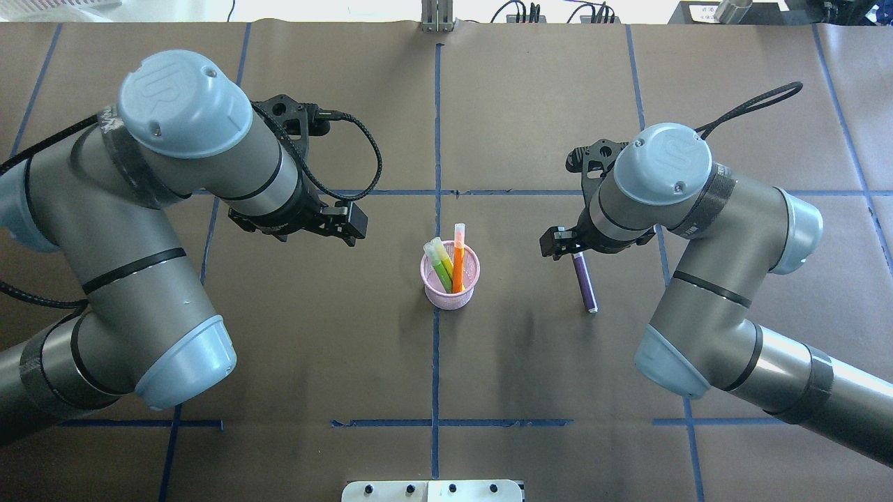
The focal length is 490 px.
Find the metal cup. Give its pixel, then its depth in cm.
(729, 12), 107.2 cm
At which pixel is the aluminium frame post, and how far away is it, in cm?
(437, 15), 99.2 cm
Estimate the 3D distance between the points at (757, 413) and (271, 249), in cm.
84.0
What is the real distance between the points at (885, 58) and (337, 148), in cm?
114.7
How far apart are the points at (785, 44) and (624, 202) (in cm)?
84.4
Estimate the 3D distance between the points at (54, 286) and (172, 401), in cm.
64.9
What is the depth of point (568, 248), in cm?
69.1
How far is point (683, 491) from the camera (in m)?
0.724
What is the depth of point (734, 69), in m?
1.000
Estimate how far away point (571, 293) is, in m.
0.832
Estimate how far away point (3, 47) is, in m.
1.000
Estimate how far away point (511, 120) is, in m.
0.953
